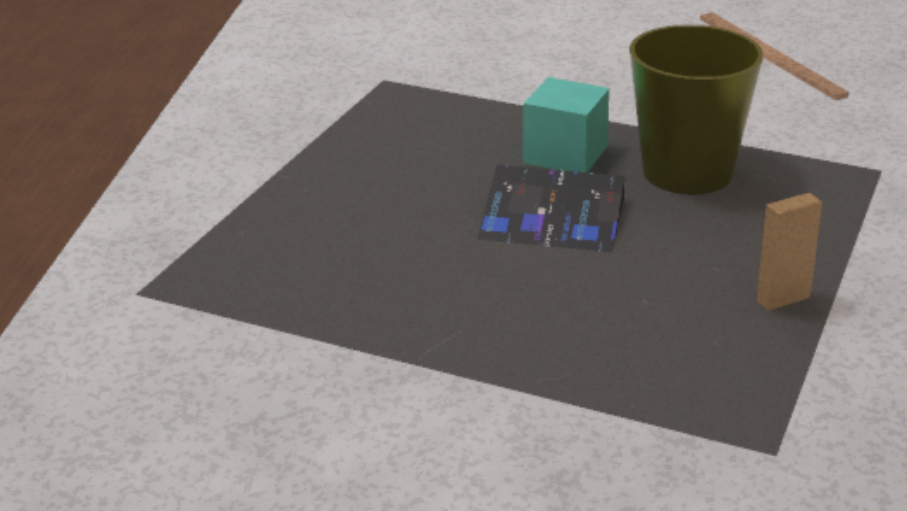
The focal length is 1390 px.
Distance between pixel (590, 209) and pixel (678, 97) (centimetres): 8.5
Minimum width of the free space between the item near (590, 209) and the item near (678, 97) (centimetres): 2.4
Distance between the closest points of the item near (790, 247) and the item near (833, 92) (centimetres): 24.8
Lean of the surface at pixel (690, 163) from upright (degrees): 8
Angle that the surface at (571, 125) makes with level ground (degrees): 90
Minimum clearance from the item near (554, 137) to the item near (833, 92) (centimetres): 17.8
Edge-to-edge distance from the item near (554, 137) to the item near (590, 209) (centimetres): 2.7
